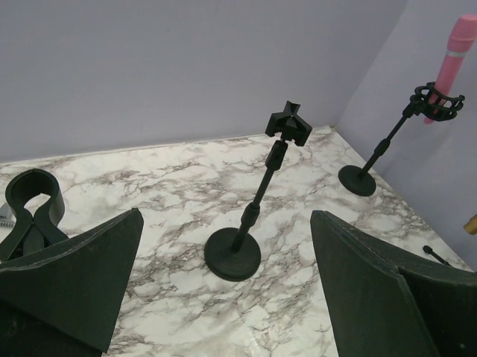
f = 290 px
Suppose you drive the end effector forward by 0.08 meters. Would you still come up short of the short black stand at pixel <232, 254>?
Yes.
